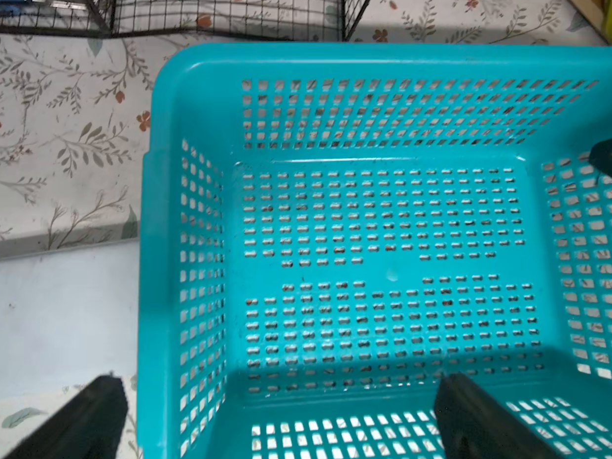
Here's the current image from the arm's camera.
Along the viewing direction, how far away is the point at (400, 120), in inches? -> 10.2 inches
Distance to the point at (544, 393) exceeds distance to the point at (162, 390) by how much, in inches? -> 5.2 inches
Which is farther away in this picture, the point at (504, 225) or the point at (0, 341)? -> The point at (504, 225)
Camera-to-point at (603, 124) range, in inches? -> 10.8 inches
Can you tell how far the point at (359, 168) is from the camera, in inches? -> 11.9 inches
How much distance lies between the point at (400, 120) and the point at (603, 124), point to point, in inches? -> 6.2 inches
If you stretched a string from the point at (504, 225) straight to the point at (544, 393), how long would it be, in inches? -> 5.1 inches
